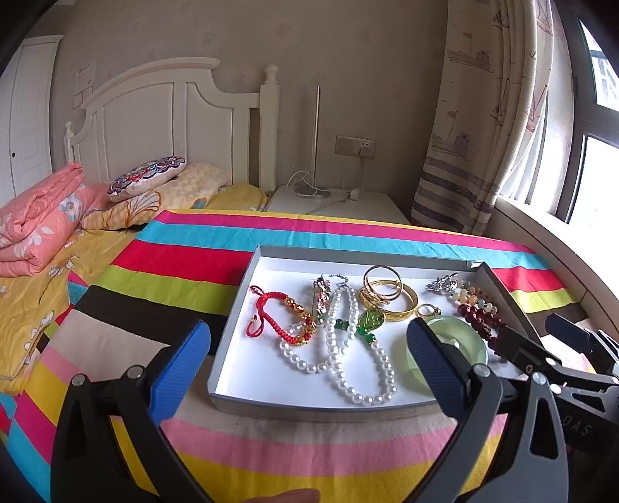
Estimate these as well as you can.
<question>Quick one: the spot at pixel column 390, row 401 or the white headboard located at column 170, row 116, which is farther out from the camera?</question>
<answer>the white headboard located at column 170, row 116</answer>
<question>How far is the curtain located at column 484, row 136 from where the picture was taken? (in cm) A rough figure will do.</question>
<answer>about 56 centimeters</answer>
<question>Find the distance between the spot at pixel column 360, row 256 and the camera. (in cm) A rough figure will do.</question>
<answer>about 26 centimeters</answer>
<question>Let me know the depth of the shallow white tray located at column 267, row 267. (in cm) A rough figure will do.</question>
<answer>about 26 centimeters</answer>
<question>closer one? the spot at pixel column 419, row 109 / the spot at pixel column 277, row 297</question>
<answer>the spot at pixel column 277, row 297</answer>
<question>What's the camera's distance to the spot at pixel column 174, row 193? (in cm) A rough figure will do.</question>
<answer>about 73 centimeters</answer>
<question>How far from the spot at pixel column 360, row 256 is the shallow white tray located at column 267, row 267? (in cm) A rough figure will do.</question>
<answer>about 10 centimeters</answer>
